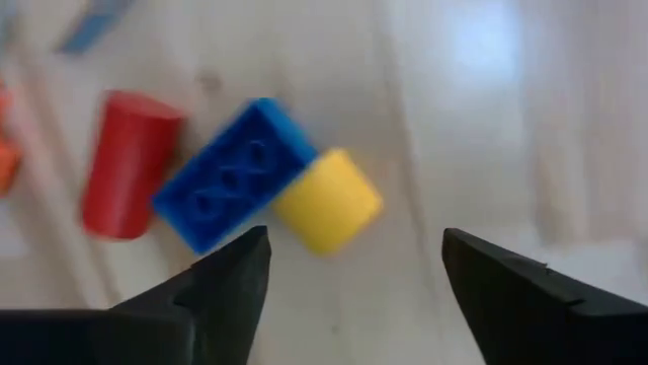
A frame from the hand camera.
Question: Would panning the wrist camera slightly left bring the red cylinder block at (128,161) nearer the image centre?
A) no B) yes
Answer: B

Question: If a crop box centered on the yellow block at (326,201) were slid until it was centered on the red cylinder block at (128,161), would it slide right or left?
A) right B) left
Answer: B

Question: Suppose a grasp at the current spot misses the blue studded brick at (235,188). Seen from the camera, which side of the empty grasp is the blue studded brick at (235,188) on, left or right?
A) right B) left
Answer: B

